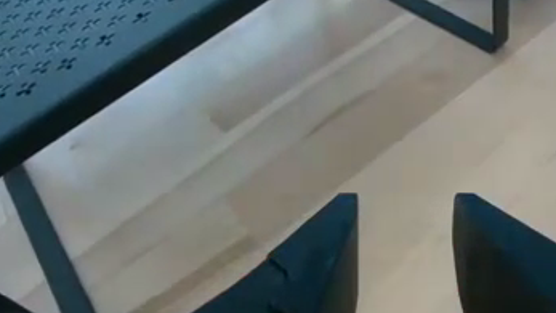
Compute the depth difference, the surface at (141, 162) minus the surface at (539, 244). 30.6 centimeters
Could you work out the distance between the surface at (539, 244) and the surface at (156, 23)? 16.4 centimeters
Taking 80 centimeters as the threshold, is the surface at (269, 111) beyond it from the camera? no
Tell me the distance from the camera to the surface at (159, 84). 43.0 centimeters
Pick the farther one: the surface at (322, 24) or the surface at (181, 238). the surface at (322, 24)
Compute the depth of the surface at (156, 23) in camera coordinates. 20.1 centimeters
